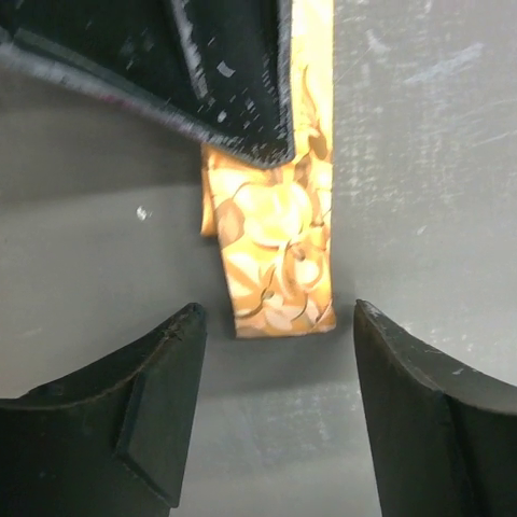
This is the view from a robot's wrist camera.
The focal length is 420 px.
Determine whether the fabric near (268, 215) is within 20 mm of the end-effector fingertips.
Answer:
no
